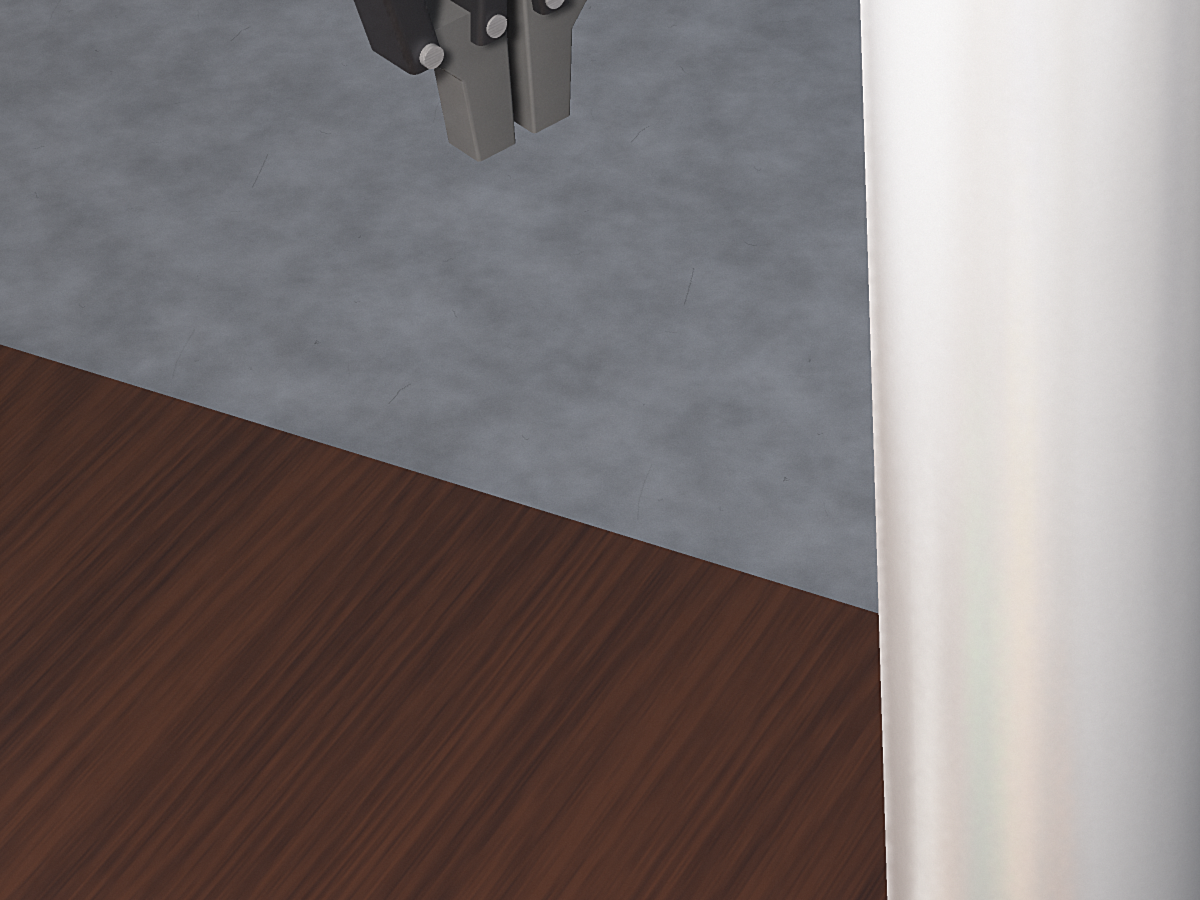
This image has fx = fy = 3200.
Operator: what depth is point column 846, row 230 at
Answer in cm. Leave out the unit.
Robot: 242
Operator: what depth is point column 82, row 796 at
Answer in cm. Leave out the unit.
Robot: 87
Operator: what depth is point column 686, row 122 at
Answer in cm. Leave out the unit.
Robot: 255
